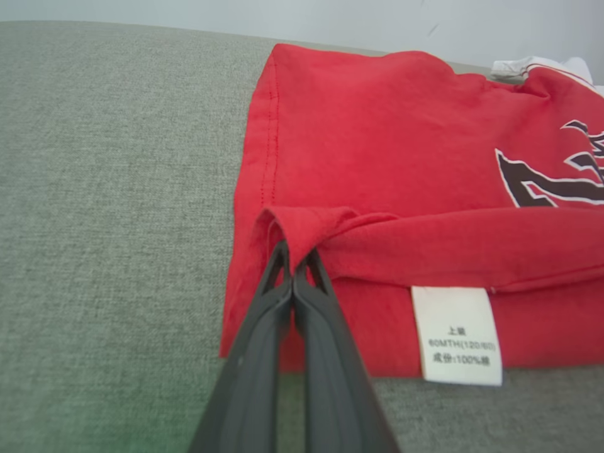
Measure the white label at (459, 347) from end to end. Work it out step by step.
Actual size ≈ 3.1 cm
Endpoints: (450, 287), (465, 384)
Size in the image = √((465 − 450)² + (384 − 287)²) = 98 px
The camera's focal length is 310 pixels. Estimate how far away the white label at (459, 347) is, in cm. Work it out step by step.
Distance from the camera = focal length × actual size / size in the image = 310 × 3.1 / 98 = 9.8 cm
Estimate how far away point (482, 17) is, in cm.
45.1
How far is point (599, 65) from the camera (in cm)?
51.3
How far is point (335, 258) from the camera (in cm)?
10.8
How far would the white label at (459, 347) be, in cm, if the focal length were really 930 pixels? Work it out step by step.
Distance from the camera = focal length × actual size / size in the image = 930 × 3.1 / 98 = 29.4 cm
